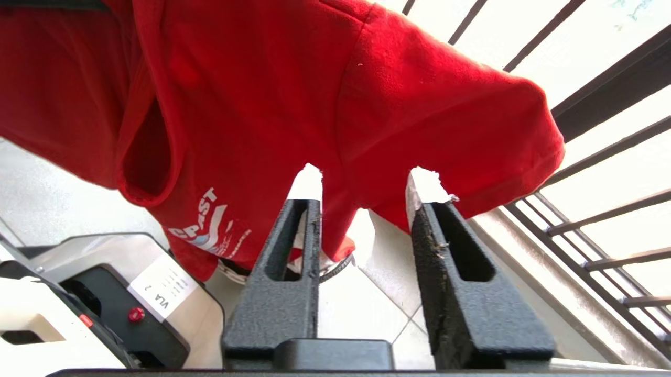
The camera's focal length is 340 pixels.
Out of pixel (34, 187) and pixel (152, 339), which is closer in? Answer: pixel (152, 339)
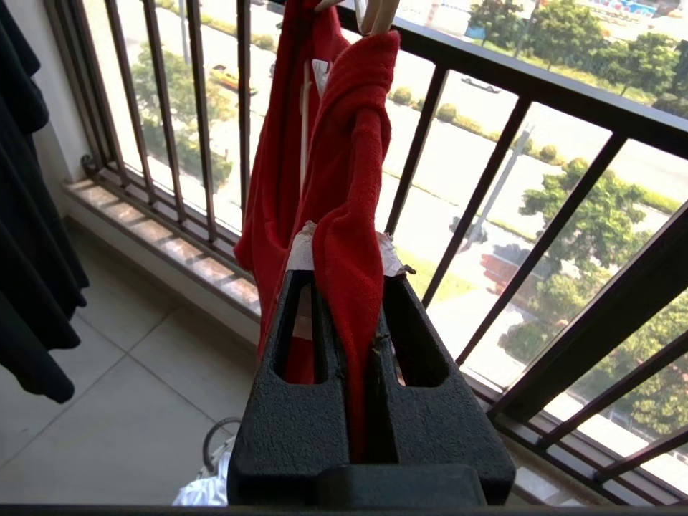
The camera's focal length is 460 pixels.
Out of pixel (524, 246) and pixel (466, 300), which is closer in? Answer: pixel (524, 246)
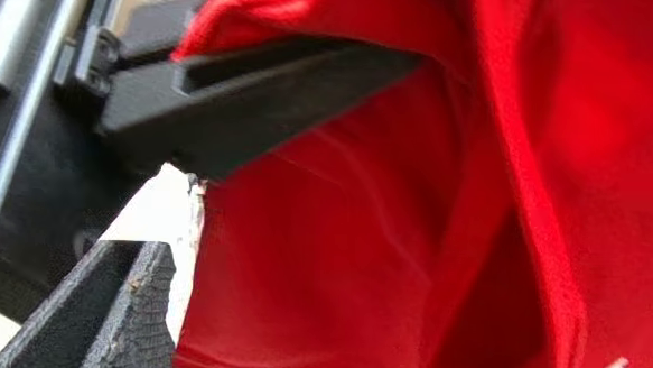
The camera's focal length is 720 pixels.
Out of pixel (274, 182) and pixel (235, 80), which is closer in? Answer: pixel (235, 80)
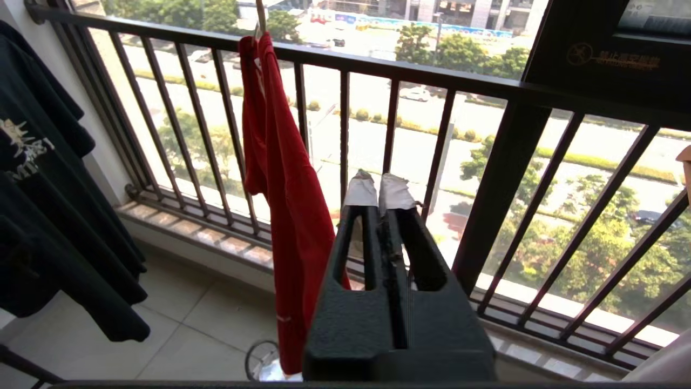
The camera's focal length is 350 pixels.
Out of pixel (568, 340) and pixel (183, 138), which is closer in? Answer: pixel (568, 340)
